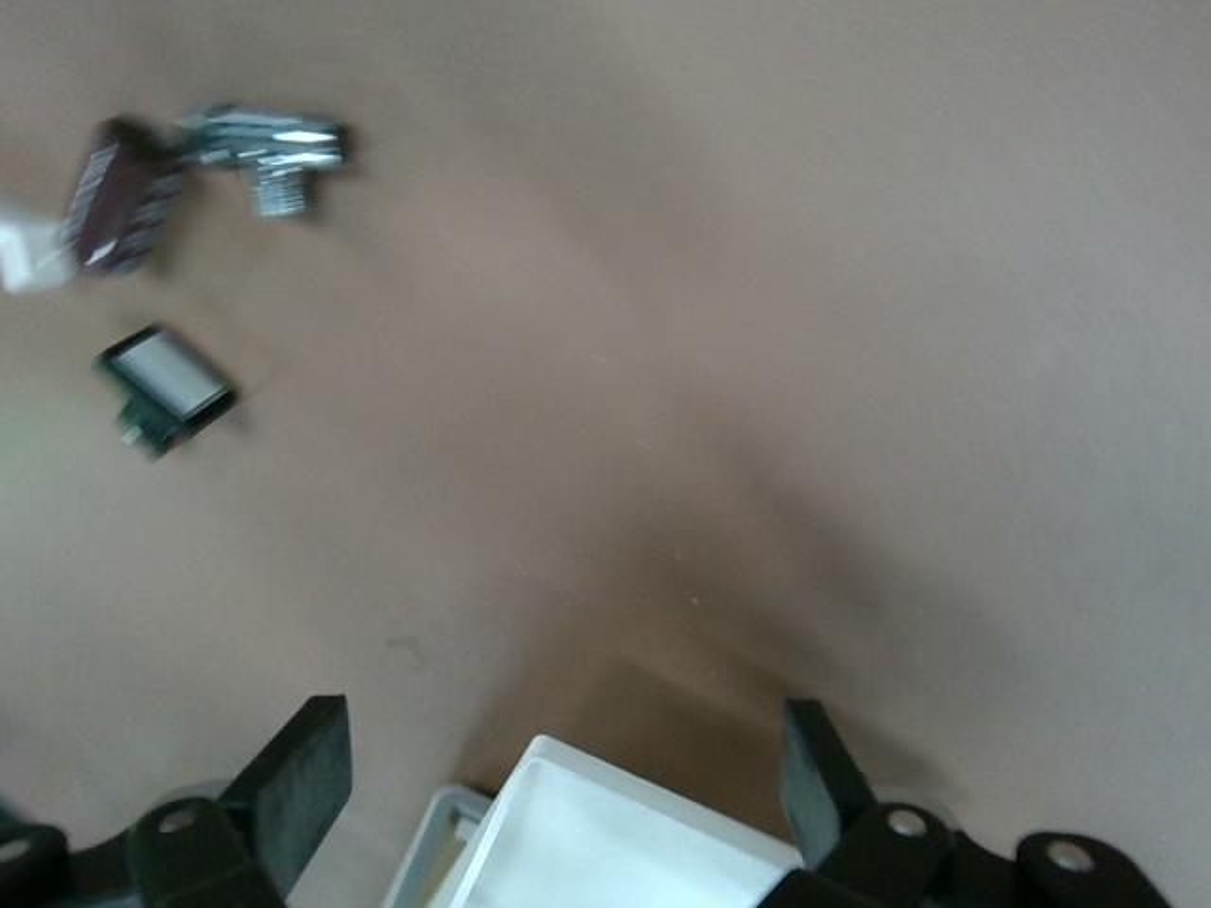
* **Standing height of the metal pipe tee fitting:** 2 cm.
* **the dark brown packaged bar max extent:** 6 cm.
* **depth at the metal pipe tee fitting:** 27 cm.
